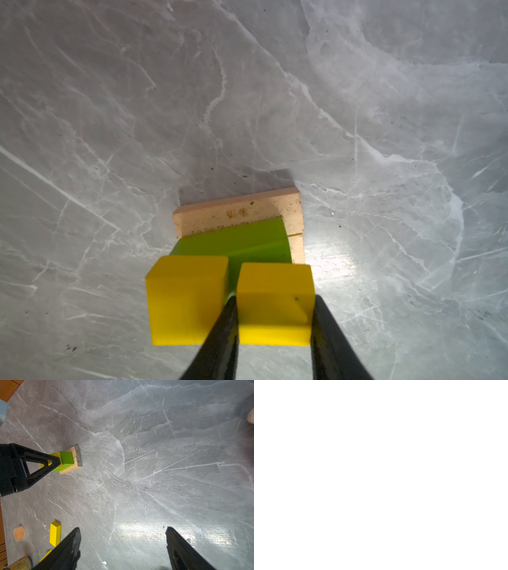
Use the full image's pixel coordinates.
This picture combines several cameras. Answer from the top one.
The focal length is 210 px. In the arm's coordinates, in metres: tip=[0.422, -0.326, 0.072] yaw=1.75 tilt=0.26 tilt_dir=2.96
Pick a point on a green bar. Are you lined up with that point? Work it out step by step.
Green bar: at (242, 241)
Going straight down, the gripper lands at: (274, 309)
Offset right in the image ~ -0.014 m
Offset up in the image ~ 0.022 m
Image right, in the arm's axes = (cos(yaw), sin(yaw)) = (cos(1.75), sin(1.75)) = (-0.178, 0.984)
Image up, in the arm's axes = (-sin(yaw), cos(yaw)) = (-0.984, -0.178)
Move = offset right * image right + offset up * image up = -0.014 * (-0.178, 0.984) + 0.022 * (-0.984, -0.178) = (-0.019, -0.018) m
Target = tip + move = (0.422, -0.326) + (-0.019, -0.018) = (0.403, -0.344) m
Length of the move = sqrt((-0.019)**2 + (-0.018)**2) = 0.026 m
Lined up (within 0.02 m)? 0.026 >= 0.02, so no
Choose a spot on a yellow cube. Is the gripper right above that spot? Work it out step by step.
Yellow cube: at (186, 289)
Going straight down, the gripper lands at: (274, 309)
Offset right in the image ~ -0.035 m
Offset up in the image ~ 0.014 m
Image right, in the arm's axes = (cos(yaw), sin(yaw)) = (cos(1.75), sin(1.75)) = (-0.178, 0.984)
Image up, in the arm's axes = (-sin(yaw), cos(yaw)) = (-0.984, -0.178)
Move = offset right * image right + offset up * image up = -0.035 * (-0.178, 0.984) + 0.014 * (-0.984, -0.178) = (-0.008, -0.037) m
Target = tip + move = (0.422, -0.326) + (-0.008, -0.037) = (0.414, -0.363) m
Length of the move = sqrt((-0.008)**2 + (-0.037)**2) = 0.038 m
Lined up (within 0.02 m)? 0.038 >= 0.02, so no
